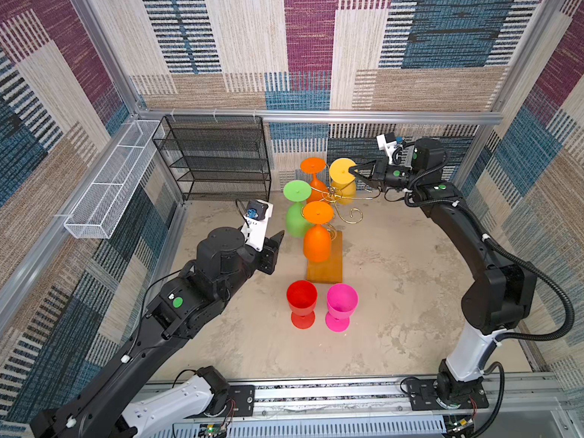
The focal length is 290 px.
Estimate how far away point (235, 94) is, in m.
0.93
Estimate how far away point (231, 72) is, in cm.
87.0
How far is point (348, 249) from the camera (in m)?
1.05
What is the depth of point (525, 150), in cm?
86.3
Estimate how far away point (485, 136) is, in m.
1.05
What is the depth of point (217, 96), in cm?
93.2
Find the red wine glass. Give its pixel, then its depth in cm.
(301, 293), 77.7 cm
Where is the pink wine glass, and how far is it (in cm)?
(343, 299), 81.3 cm
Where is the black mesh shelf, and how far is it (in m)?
(211, 152), 1.108 m
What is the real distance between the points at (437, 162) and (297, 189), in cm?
34.6
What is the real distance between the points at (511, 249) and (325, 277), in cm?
61.9
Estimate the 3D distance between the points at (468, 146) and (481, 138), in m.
0.06
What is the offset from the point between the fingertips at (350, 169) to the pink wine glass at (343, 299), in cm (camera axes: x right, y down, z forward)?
-1.4, 36.2, 3.9
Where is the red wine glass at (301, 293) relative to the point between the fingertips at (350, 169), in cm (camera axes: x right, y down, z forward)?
-13.4, 33.7, 0.4
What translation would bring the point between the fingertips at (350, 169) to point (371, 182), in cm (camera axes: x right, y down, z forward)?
4.6, 4.2, -4.6
